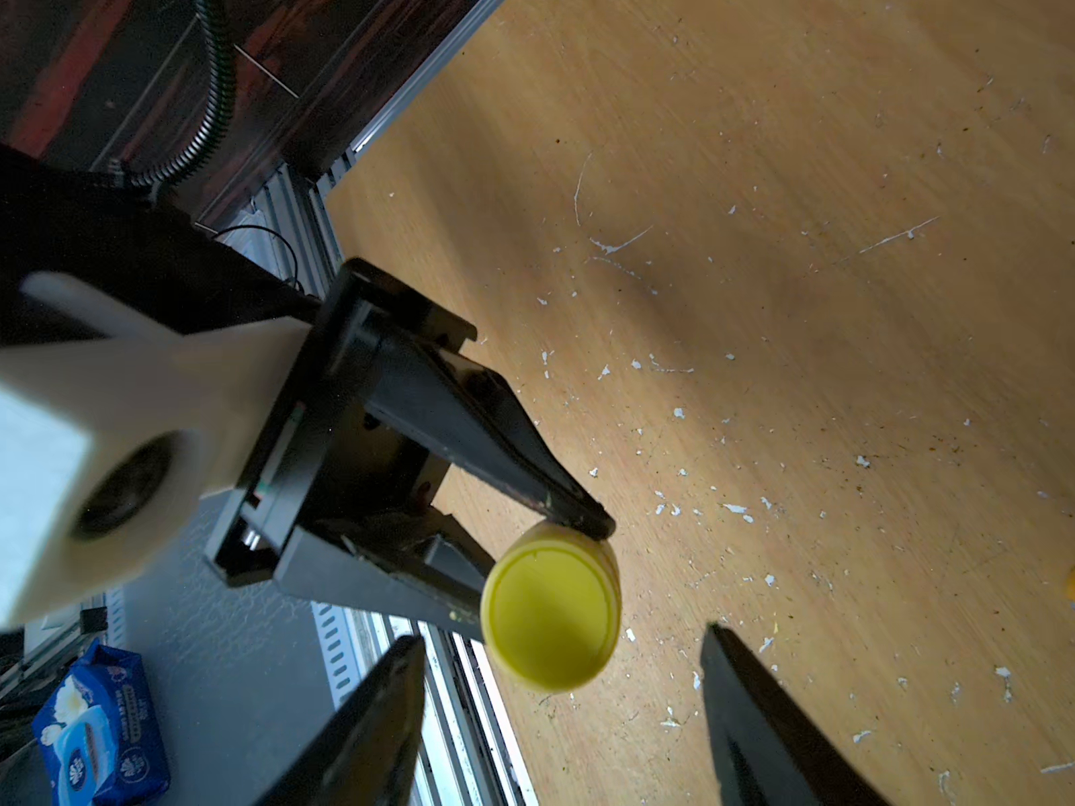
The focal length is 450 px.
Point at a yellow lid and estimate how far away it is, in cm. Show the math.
Location: (551, 597)
Edge pixels: (487, 578), (617, 639)
Apparent size = sqrt((617 - 487)^2 + (639 - 578)^2) = 144 px
Actual size ≈ 3.3 cm
Distance = focal length * actual size / apparent size = 450 * 3.3 / 144 = 10.3 cm
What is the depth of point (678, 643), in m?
0.31
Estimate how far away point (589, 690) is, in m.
0.33
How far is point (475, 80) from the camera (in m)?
0.49
